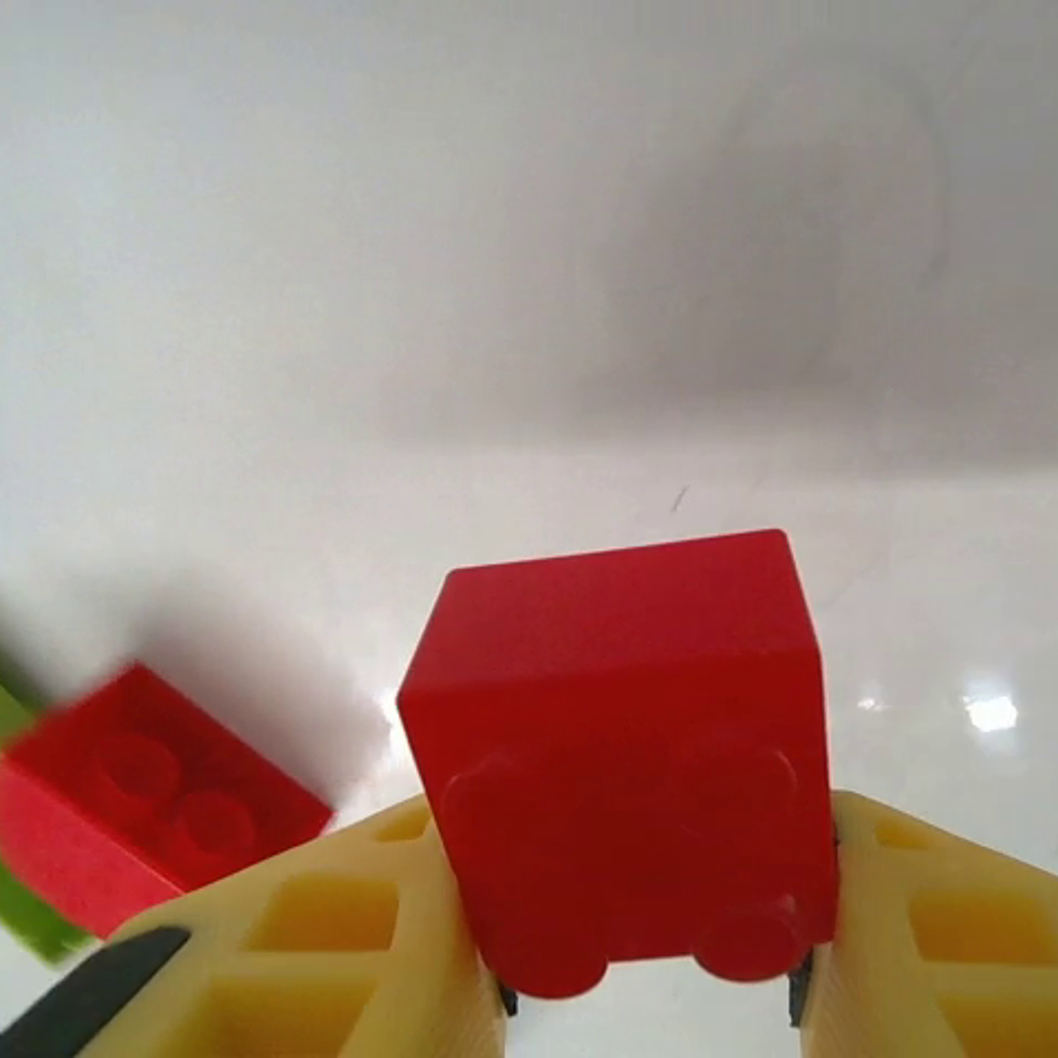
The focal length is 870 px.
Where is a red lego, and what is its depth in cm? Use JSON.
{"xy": [613, 715], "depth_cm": 6.7}
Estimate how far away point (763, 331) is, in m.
0.129
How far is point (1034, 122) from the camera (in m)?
0.117
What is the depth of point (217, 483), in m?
0.146
